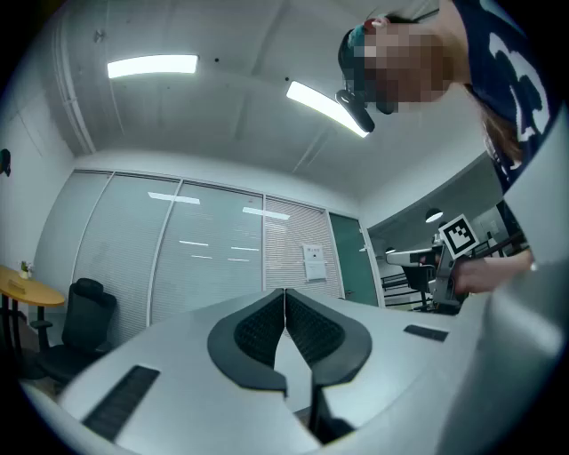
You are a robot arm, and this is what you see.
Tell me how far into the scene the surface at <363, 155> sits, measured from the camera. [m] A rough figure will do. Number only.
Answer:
2.6
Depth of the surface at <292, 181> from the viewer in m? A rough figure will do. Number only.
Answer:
2.2
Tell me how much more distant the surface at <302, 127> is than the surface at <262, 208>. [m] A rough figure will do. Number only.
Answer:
0.4
